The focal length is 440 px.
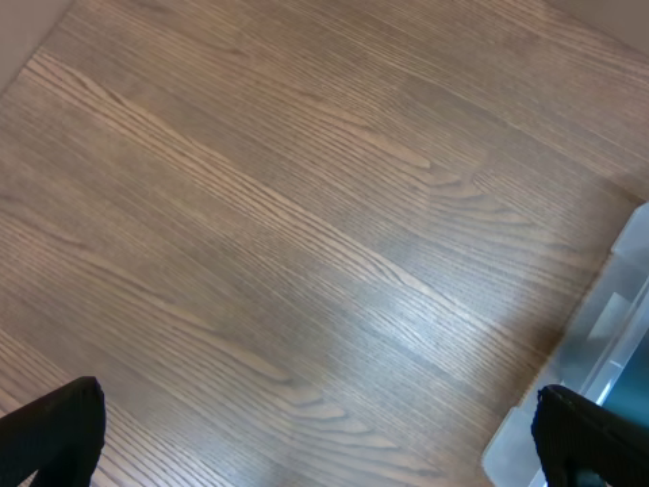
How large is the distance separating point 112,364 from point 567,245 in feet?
1.684

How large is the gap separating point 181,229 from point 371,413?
0.935 feet

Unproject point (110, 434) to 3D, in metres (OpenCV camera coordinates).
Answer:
(-0.223, 0.199, 0.453)

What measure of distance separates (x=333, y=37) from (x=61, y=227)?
38.3 centimetres

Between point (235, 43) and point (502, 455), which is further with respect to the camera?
point (235, 43)

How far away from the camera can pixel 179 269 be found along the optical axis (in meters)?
0.480

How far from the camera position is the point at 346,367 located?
46.6 cm

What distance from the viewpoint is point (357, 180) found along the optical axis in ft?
1.636

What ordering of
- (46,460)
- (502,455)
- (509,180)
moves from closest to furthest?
(46,460) < (502,455) < (509,180)

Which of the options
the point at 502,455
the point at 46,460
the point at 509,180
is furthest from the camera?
the point at 509,180

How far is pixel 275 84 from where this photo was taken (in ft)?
1.692

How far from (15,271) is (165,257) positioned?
16.6 cm

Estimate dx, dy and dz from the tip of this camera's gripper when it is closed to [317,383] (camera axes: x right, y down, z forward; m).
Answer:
(-0.007, 0.114, 0.368)

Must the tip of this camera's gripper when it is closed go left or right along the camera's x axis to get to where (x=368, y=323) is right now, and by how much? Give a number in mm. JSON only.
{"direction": "right", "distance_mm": 48}

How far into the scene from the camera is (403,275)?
18.99 inches

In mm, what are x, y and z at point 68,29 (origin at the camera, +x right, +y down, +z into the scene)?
(-309, -258, 524)

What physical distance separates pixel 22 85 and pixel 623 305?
28.64 inches

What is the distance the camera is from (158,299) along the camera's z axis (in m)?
0.475

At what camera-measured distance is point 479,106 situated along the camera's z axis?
51.4 centimetres

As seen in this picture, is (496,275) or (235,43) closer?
(496,275)

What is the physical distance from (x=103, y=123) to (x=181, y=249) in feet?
0.581

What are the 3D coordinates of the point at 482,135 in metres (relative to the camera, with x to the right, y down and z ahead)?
(0.183, -0.125, 0.508)

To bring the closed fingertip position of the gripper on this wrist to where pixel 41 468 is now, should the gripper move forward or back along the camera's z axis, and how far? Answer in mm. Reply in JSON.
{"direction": "back", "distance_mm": 19}

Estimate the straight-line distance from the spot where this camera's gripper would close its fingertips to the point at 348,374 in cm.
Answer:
38.5

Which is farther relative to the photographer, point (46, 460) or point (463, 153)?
point (463, 153)

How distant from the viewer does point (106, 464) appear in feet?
1.470

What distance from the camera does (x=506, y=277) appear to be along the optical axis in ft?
1.586
